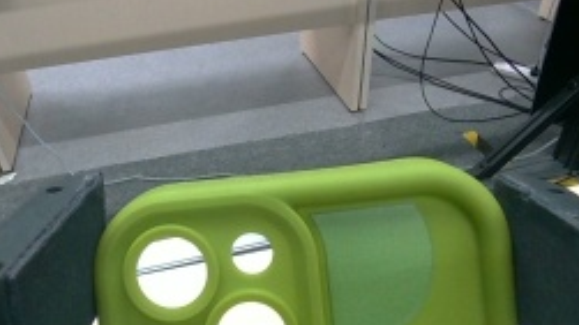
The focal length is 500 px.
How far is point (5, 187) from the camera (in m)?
1.551
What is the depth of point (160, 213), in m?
0.088
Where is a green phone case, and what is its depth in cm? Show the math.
Location: (310, 316)
Edge pixels: (100, 299), (513, 299)
Span in the image = 513 − 100 = 413 px
True span ≈ 7.3 cm
Distance = focal length × true span / span in the image = 500 × 7.3 / 413 = 8.8 cm
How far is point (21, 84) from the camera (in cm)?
190.0
